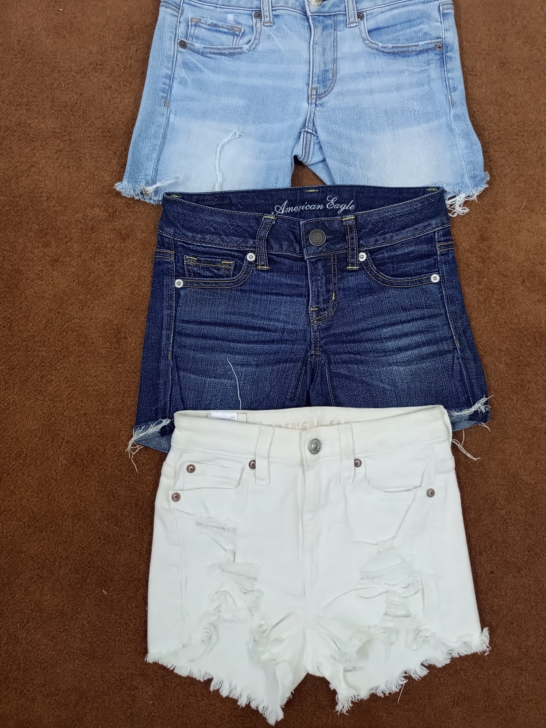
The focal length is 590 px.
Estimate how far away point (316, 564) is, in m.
0.633
